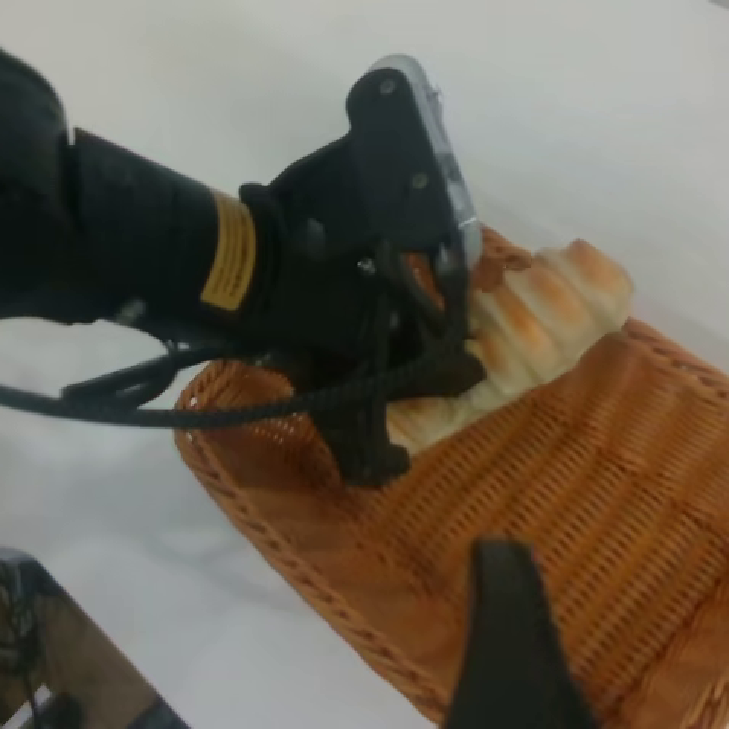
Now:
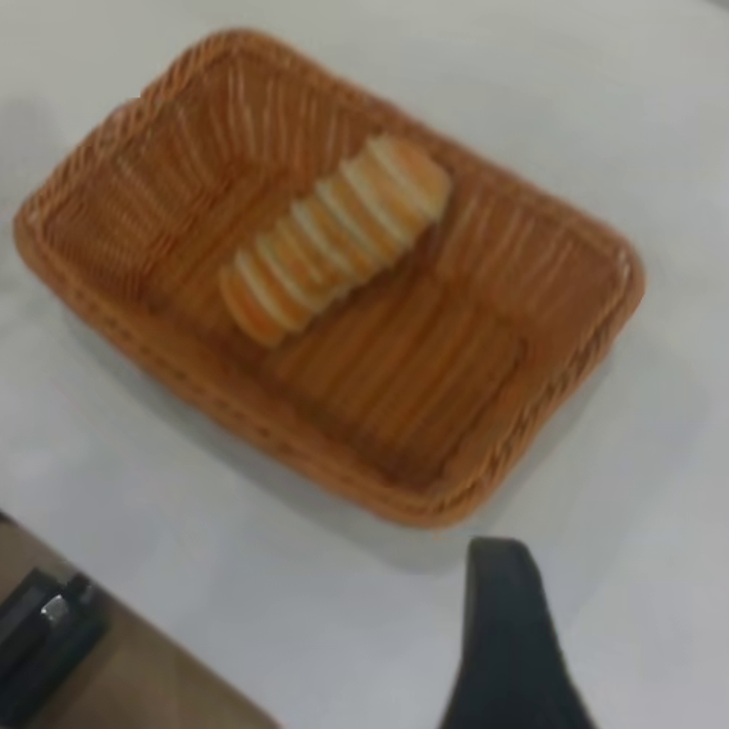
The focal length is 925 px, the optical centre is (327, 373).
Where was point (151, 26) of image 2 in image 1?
hidden
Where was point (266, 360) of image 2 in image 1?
[425, 551]
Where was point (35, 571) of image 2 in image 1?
hidden
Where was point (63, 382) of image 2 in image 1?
[219, 553]
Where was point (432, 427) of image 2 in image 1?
[611, 650]
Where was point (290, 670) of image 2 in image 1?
out of view
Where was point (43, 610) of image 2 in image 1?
hidden
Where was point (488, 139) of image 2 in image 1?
[693, 289]
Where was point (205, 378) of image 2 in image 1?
[350, 601]
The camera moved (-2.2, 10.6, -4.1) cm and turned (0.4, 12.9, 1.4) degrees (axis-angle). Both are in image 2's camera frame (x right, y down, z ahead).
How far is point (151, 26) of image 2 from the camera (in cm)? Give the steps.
Match in image 1: hidden, so can't triangulate
Depth by eye ~ 66.5 cm
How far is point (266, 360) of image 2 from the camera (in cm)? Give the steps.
Match in image 1: (425, 551)
Lens distortion: small
With the camera's turn undone = (425, 551) rotated by (-0.4, -12.9, -1.4) degrees = (220, 558)
Disparity in y = 558 - 360 = 198 px
Pixels from centre = 558 - 373 = 185 px
Depth = (focal length * move down - pixels from centre * move ahead) / disparity = (925 * 10.6 - 185 * (-4.1)) / 198 = (9805 - (-758.5)) / 198 = 10563.5 / 198 = 53.4 cm
